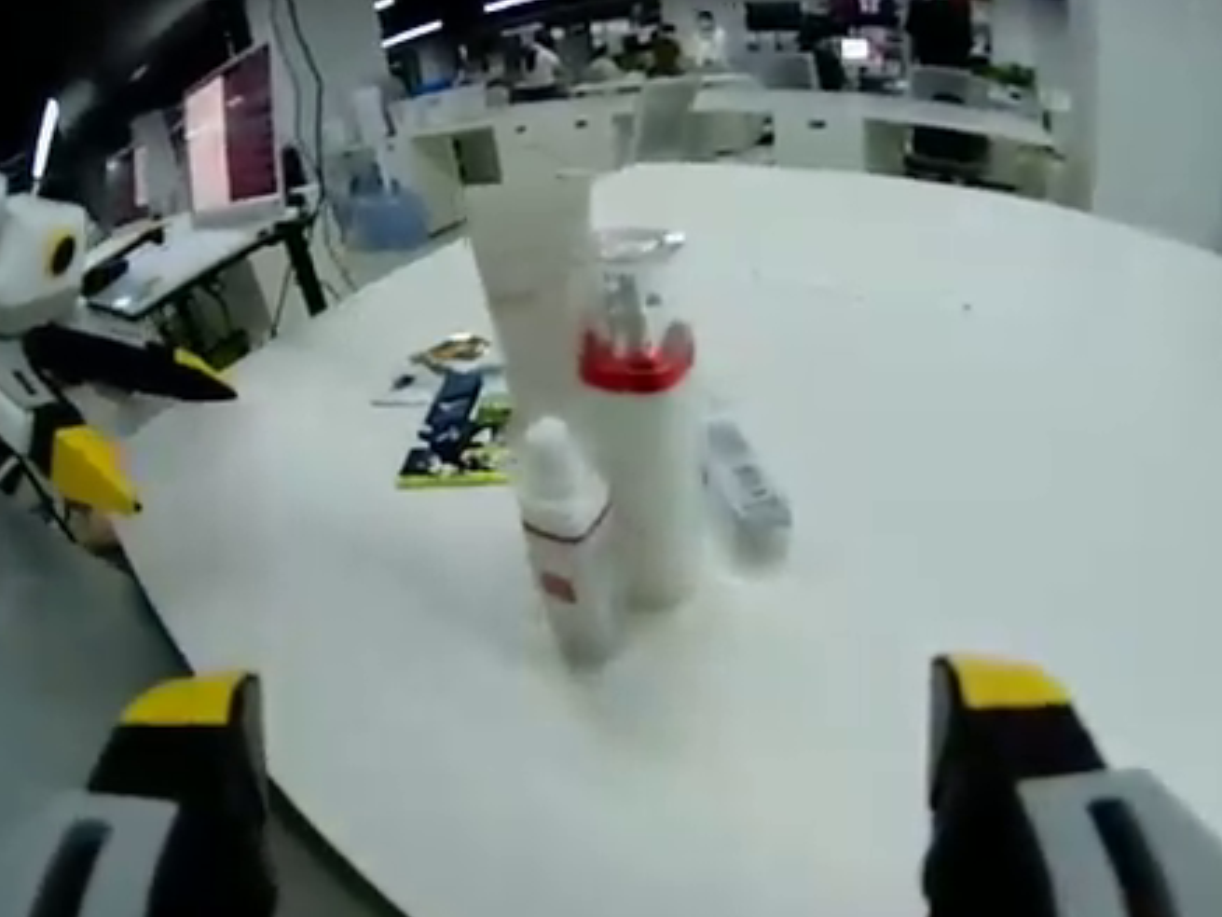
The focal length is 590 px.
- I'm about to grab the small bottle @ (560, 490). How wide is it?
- 29 millimetres
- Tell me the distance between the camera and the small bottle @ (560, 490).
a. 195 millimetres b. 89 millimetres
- a.
